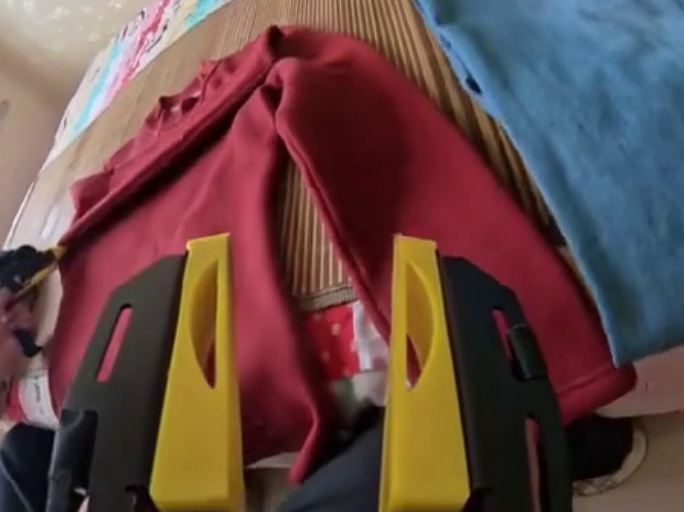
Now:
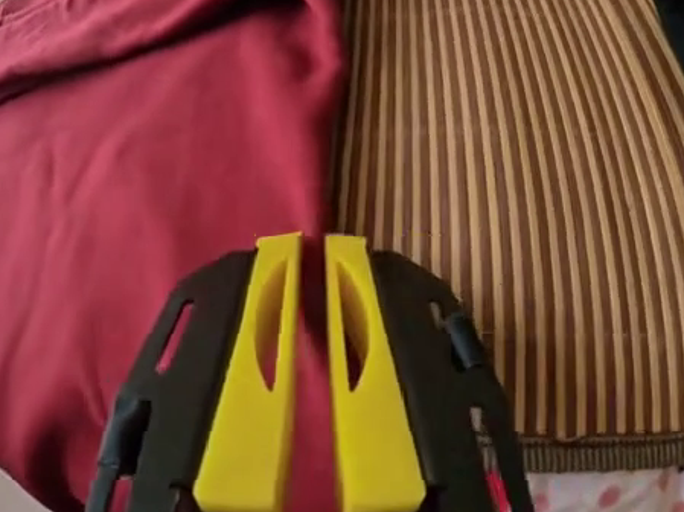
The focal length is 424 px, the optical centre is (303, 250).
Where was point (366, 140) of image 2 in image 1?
[285, 197]
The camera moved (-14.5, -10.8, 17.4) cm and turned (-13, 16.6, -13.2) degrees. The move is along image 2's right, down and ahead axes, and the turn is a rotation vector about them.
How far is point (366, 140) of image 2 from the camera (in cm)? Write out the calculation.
Match in image 1: (285, 197)
Lens distortion: small
Corrected for the turn = (285, 197) rotated by (13, -16.6, 13.2) degrees = (179, 71)
Shift in x = 179 - 366 = -187 px
Pixels from centre = 179 - 303 = -124 px
Depth = (focal length * move right - pixels from centre * move ahead) / shift = (424 * (-14.5) - (-124) * 17.4) / (-187) = (-6148 - (-2157.6)) / (-187) = -3990.4 / (-187) = 21.3 cm
